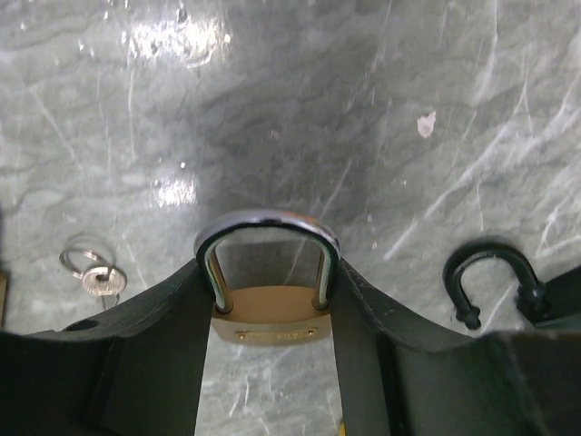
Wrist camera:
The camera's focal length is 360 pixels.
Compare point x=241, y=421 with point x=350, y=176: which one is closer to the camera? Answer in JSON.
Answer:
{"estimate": "point x=350, y=176"}
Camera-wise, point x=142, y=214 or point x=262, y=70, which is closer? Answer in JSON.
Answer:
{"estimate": "point x=262, y=70"}
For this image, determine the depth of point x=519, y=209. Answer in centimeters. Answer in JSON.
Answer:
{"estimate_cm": 17.2}
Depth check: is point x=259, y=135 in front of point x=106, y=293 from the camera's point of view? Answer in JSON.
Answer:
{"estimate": true}
